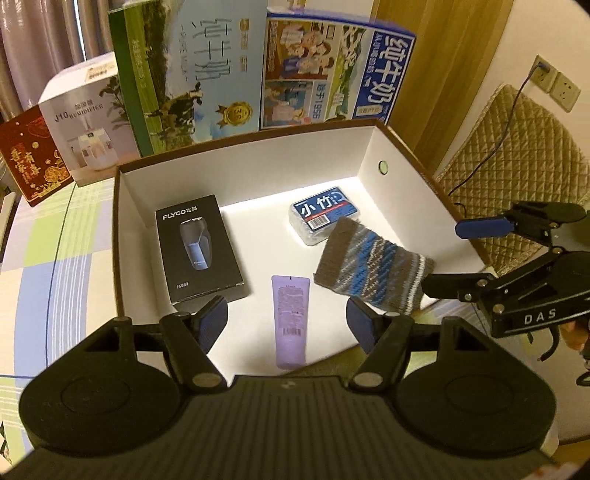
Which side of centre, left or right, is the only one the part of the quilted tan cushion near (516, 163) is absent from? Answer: Left.
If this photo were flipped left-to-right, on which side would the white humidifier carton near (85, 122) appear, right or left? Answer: Right.
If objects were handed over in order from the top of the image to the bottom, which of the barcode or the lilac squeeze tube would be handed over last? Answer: The lilac squeeze tube.
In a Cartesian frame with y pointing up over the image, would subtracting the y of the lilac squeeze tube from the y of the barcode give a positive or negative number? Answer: Positive.
